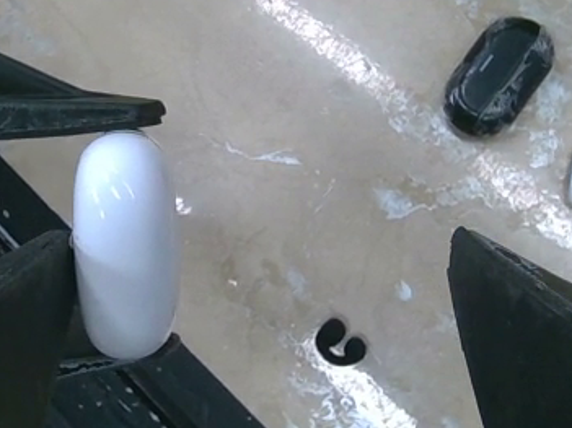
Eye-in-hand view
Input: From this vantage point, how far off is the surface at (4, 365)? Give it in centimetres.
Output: 10.7
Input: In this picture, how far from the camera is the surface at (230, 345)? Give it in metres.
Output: 0.370
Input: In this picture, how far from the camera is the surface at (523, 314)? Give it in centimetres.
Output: 10.8
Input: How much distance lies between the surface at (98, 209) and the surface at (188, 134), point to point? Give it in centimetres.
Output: 25.4
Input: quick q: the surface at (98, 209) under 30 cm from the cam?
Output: Yes.
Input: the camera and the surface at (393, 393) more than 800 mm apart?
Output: No.
